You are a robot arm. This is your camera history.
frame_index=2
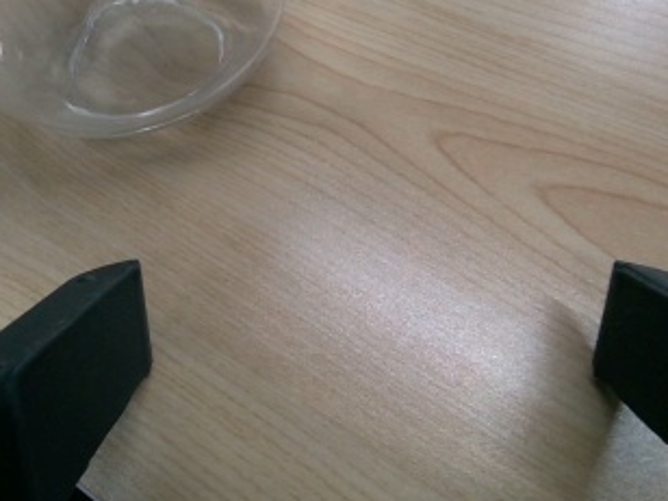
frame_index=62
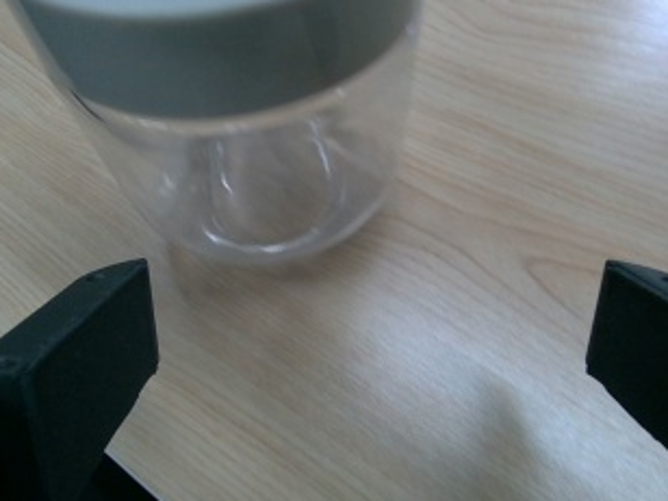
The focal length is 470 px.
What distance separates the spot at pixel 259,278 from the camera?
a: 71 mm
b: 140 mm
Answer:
b: 140 mm
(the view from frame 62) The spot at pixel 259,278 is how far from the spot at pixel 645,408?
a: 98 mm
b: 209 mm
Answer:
a: 98 mm
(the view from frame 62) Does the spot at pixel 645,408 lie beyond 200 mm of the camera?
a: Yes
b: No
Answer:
b: No
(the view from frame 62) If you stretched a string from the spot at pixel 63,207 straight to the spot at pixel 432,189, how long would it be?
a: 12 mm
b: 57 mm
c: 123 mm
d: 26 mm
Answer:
c: 123 mm
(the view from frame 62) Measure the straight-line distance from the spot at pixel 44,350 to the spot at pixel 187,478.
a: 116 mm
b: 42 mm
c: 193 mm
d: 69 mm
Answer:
d: 69 mm
